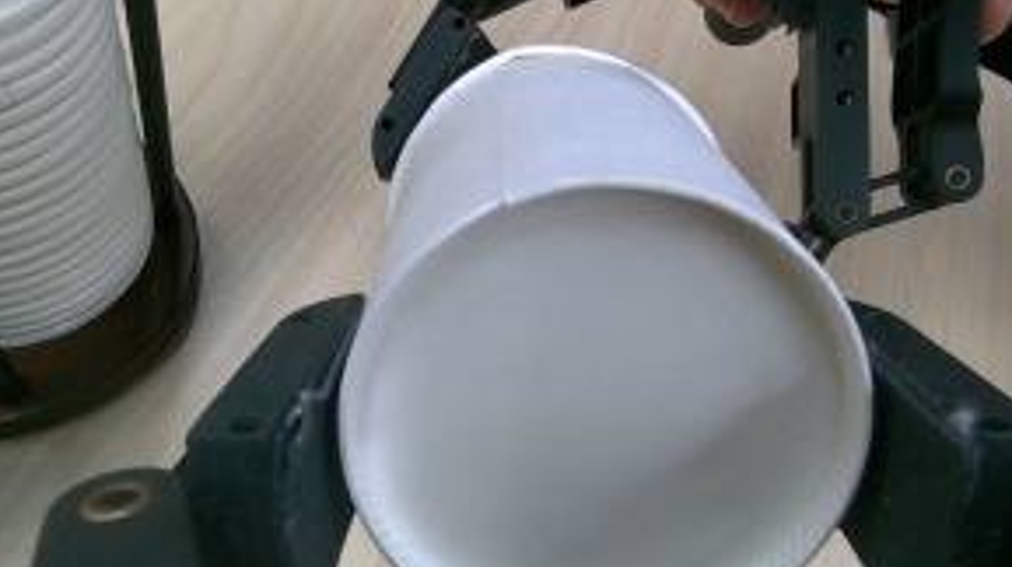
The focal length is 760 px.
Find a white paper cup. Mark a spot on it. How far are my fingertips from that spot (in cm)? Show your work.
Where the fingertips would meet: at (576, 351), depth: about 11.4 cm
White paper cup: at (607, 386), depth: about 7.7 cm
Ahead = object depth - fingertip depth = 7.7 - 11.4 = -3.7 cm
Right of the fingertips: about 0.0 cm
Down from the fingertips: about 0.1 cm
Straight-line distance = sqrt(ahead^2 + right^2 + down^2) = sqrt((-3.7)^2 + 0.0^2 + 0.1^2) = 3.7 cm
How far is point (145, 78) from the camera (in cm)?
18.1
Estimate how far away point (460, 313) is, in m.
0.075
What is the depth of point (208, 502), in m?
0.068
